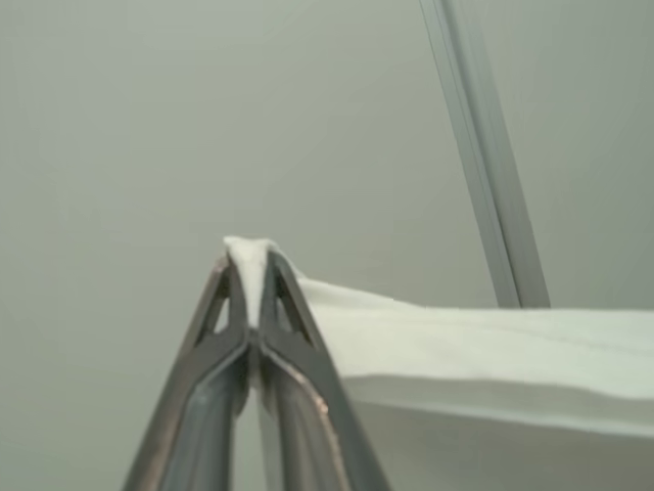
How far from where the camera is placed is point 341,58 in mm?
489

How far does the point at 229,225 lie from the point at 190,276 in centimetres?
6.2

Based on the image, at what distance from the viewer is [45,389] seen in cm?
45.6

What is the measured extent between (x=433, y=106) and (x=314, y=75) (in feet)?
0.408

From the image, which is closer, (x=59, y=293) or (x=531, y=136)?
(x=59, y=293)

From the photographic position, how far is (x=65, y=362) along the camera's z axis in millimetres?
456

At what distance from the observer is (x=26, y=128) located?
17.40 inches

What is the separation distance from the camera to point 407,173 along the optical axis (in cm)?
50.9

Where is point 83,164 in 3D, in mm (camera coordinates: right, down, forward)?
(-231, -77, 451)

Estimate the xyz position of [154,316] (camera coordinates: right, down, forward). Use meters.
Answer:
(-0.165, 0.069, 0.467)

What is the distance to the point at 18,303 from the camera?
0.448m

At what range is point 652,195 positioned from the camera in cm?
56.7

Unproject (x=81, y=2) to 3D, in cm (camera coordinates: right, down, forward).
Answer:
(-23.4, -23.4, 44.6)

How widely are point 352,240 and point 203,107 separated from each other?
19.3 centimetres

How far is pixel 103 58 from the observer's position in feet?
1.476

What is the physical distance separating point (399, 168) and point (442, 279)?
12.1 centimetres

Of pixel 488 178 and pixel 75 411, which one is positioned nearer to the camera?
pixel 75 411

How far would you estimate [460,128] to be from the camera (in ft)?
1.718

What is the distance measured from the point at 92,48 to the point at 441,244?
1.295ft

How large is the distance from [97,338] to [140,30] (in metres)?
0.299

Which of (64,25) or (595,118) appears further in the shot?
(595,118)
